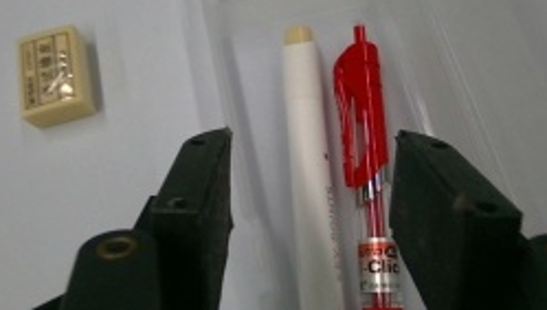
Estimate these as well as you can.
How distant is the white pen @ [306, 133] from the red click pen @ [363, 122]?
19mm
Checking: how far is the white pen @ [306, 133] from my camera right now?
155mm
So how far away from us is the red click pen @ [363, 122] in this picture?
153mm
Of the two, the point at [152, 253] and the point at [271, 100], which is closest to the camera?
The point at [152, 253]
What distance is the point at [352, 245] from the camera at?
153mm
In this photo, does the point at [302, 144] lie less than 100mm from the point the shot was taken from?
Nope
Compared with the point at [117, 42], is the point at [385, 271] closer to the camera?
Yep
